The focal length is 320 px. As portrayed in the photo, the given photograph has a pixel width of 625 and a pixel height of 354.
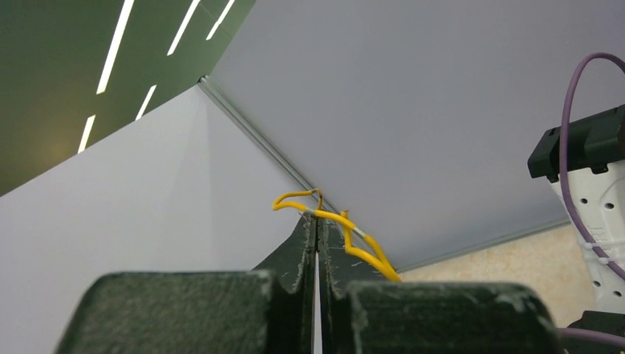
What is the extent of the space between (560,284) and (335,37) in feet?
2.53

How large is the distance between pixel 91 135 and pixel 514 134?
12.219 feet

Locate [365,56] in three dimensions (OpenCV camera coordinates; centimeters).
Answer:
(12.1, -30.3, 79.9)

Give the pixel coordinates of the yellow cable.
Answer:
(373, 245)

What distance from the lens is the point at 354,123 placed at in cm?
92.6

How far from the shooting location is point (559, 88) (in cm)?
68.1

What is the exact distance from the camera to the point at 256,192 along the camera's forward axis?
1.00 meters

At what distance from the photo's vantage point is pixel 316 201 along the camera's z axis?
1.15 metres

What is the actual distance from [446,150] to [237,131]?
65.1 cm

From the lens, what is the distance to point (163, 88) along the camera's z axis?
362.1cm

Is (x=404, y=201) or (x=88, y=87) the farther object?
(x=88, y=87)

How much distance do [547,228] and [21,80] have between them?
3301 millimetres

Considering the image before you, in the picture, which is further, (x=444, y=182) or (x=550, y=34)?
(x=444, y=182)

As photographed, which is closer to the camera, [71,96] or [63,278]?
[63,278]

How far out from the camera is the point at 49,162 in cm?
301.6

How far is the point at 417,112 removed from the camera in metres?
0.83

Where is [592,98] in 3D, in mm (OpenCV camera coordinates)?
(590, -168, 674)

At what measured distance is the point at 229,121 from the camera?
1.05 m
